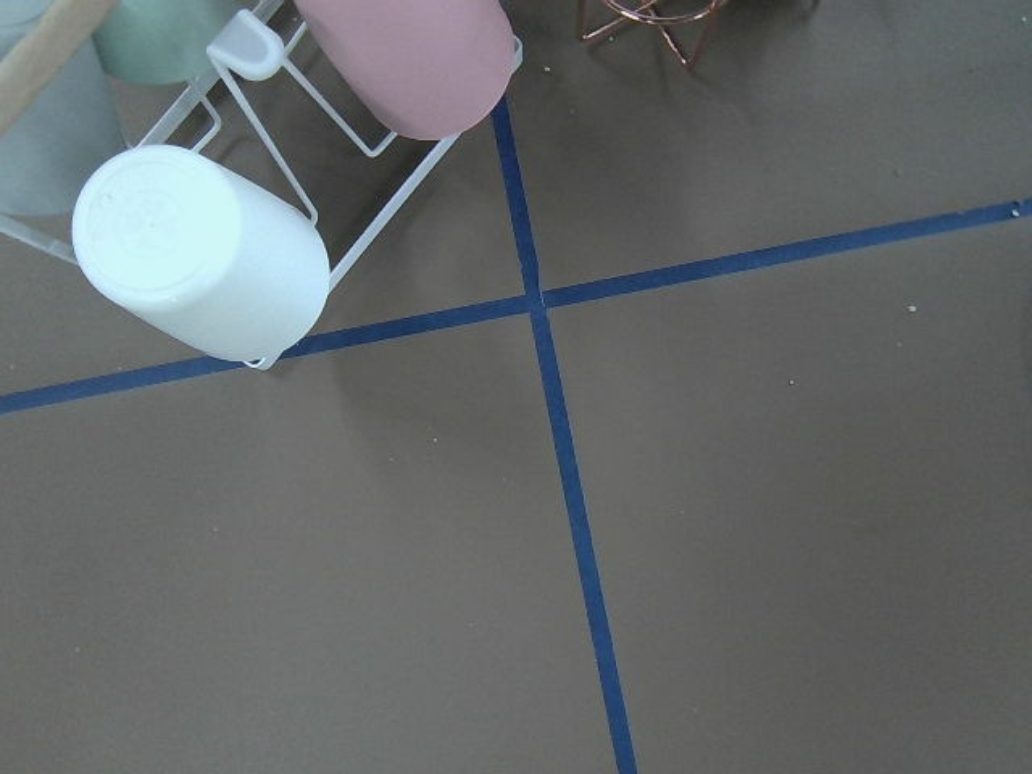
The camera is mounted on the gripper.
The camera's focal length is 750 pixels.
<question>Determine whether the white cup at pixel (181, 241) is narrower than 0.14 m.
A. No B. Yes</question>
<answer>B</answer>
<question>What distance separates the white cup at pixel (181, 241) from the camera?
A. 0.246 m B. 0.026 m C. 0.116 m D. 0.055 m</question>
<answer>A</answer>
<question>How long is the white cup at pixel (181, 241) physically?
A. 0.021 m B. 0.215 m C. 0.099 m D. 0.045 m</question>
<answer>C</answer>
